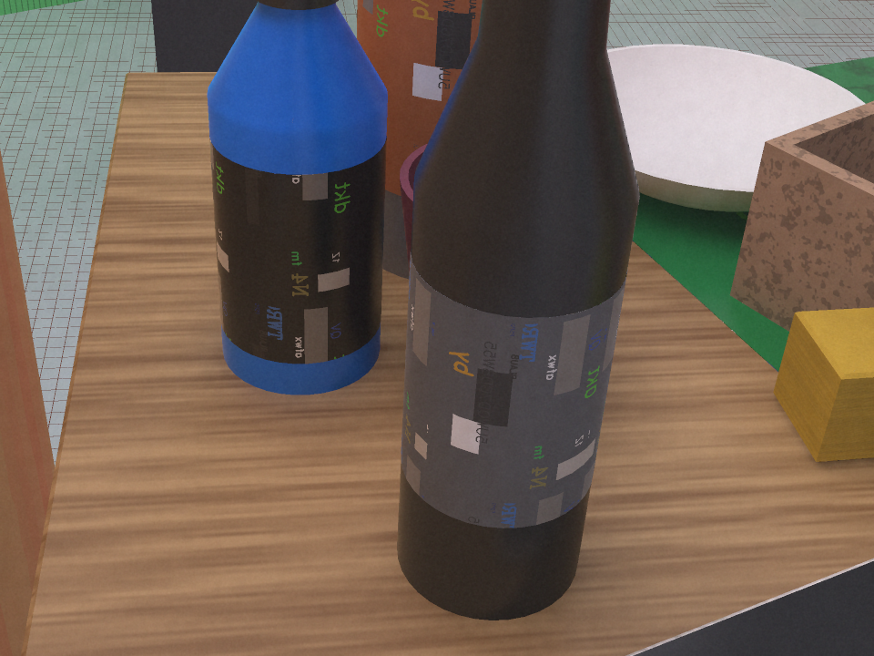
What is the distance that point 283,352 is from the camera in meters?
0.455

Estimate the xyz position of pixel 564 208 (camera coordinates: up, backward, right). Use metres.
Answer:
(0.029, -0.300, 0.031)

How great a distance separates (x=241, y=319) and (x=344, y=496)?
80 mm

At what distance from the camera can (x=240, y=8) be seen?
220.9 cm

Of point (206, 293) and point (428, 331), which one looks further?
point (206, 293)

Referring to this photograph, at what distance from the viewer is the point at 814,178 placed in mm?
482

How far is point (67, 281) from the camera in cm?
209.6

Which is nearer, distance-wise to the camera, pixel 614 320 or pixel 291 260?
pixel 614 320

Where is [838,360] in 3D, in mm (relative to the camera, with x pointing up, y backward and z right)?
(-11, -433, 142)

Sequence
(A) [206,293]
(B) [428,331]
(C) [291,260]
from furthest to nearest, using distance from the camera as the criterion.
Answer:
1. (A) [206,293]
2. (C) [291,260]
3. (B) [428,331]

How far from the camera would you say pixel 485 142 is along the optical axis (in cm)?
29.8

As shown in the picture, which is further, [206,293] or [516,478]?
[206,293]

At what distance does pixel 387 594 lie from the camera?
0.387 meters

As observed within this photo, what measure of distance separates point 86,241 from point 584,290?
201.0 cm

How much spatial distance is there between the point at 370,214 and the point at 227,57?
2.89 inches

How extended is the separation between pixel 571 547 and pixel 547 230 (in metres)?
0.122

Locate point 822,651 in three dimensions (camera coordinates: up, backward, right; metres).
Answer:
(-0.097, -0.367, 0.116)

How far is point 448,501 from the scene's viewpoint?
0.357 meters

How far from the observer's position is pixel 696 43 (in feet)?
10.256

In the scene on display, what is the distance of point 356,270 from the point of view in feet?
1.459

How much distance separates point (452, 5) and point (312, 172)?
9.7 cm

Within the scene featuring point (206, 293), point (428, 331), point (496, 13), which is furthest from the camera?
point (206, 293)

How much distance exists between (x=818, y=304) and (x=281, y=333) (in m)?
0.220
